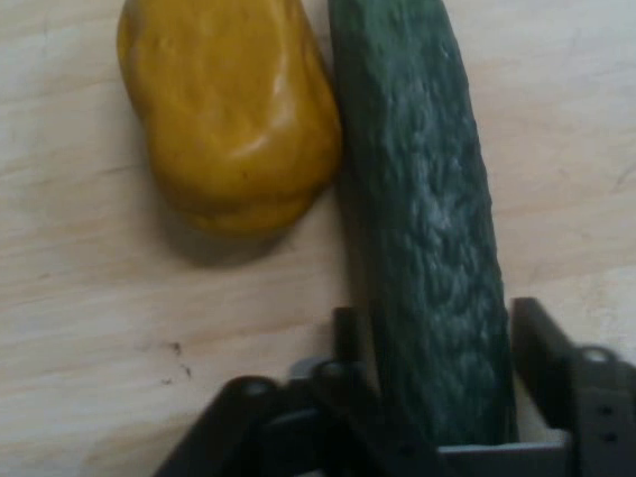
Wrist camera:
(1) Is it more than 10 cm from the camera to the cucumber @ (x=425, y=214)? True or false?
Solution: true
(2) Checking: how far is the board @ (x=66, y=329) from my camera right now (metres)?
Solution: 0.217
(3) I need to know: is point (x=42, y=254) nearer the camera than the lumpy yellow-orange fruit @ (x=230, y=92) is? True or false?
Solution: false
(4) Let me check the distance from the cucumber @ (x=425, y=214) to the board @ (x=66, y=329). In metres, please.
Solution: 0.123
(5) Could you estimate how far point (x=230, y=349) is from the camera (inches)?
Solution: 8.3
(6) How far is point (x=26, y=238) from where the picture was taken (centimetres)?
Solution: 22.2
